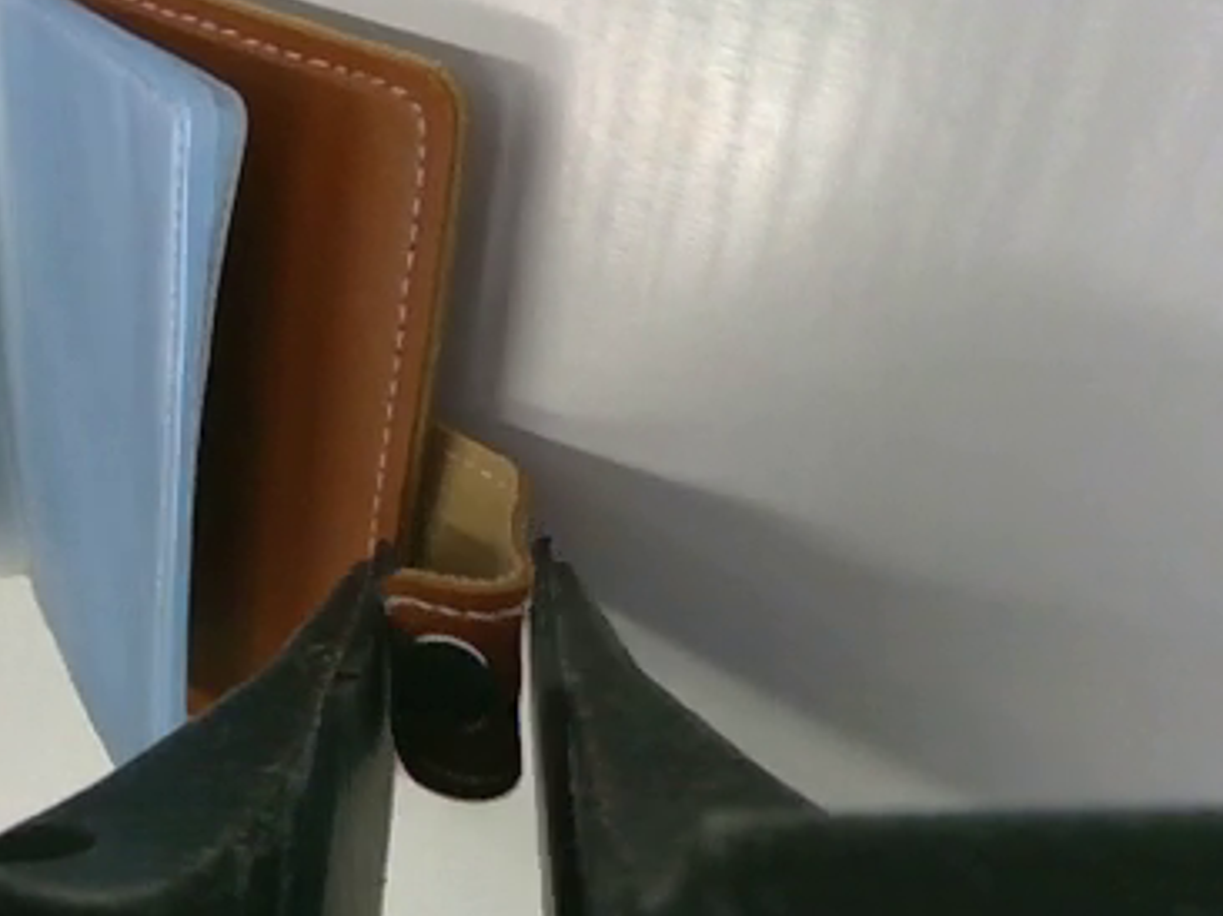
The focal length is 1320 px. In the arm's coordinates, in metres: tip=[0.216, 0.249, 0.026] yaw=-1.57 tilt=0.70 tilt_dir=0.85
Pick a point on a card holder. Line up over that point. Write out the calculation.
Card holder: at (325, 463)
Where the gripper would land: (463, 595)
Gap right in the image ≈ -0.017 m
Gap up in the image ≈ 0.013 m
Image right, in the arm's axes = (cos(yaw), sin(yaw)) = (cos(-1.57), sin(-1.57)) = (0.001, -1.000)
Image up, in the arm's axes = (-sin(yaw), cos(yaw)) = (1.000, 0.001)
Move = gap right · image right + gap up · image up = -0.017 · (0.001, -1.000) + 0.013 · (1.000, 0.001) = (0.013, 0.017) m
New position = tip + move = (0.216, 0.249) + (0.013, 0.017) = (0.229, 0.266) m
Length of the move = √(0.013² + 0.017²) = 0.021 m
Lined up before the move (within 0.02 m)? 0.021 ≥ 0.02, so no
